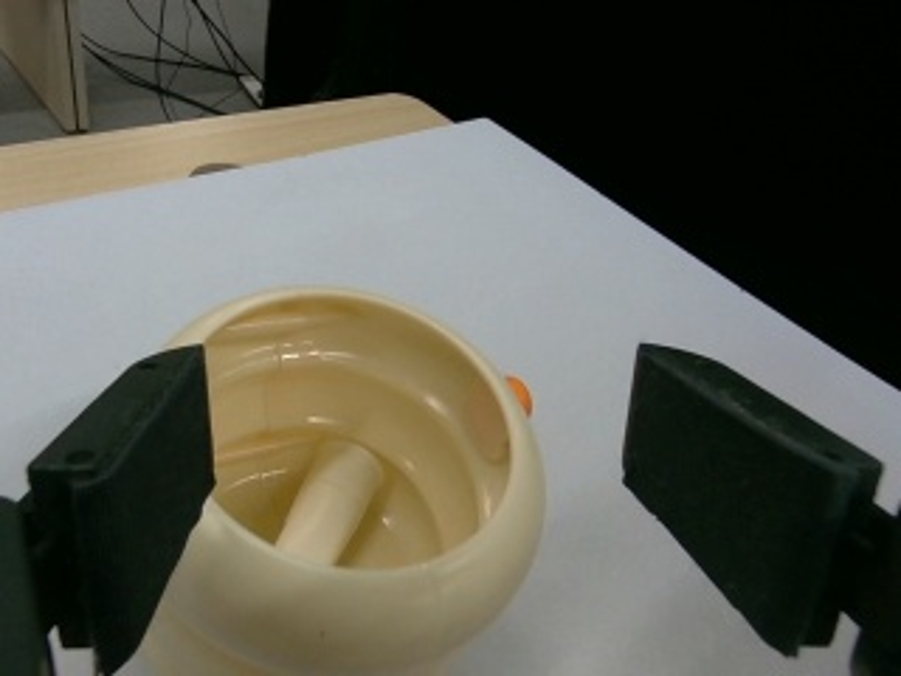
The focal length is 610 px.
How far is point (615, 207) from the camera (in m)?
0.462
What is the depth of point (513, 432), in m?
0.148
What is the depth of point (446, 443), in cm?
18.1
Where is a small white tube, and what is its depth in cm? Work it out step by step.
Position in the image: (344, 477)
Endpoints: (302, 489), (363, 519)
Size in pixels = sqrt((363 - 302)^2 + (519 - 489)^2) = 68 px
Actual size: about 2.4 cm
Distance = focal length * actual size / size in pixels = 610 * 2.4 / 68 = 21.5 cm
